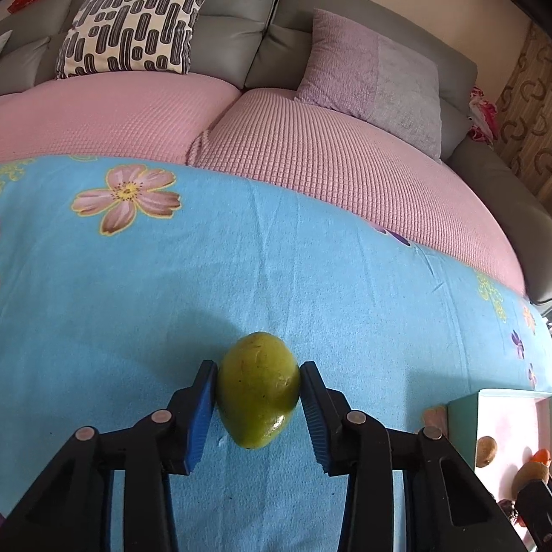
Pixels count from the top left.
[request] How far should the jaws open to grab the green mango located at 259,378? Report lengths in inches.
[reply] The green mango located at 259,378: about 1.3 in.
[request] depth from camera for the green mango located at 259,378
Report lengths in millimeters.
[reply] Close to 97 mm.
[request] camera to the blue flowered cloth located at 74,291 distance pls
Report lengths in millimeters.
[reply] It's roughly 124 mm from the lens.
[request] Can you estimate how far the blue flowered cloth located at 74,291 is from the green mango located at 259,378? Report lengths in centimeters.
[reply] ~11.4 cm
